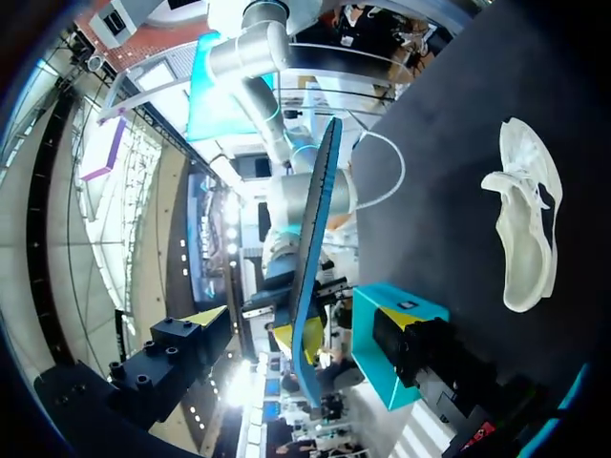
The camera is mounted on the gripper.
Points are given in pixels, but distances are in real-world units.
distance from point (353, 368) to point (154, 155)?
The distance is about 22.3 ft.
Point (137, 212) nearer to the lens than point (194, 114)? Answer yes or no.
No.
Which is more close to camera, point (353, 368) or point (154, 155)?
Point (353, 368), I think.
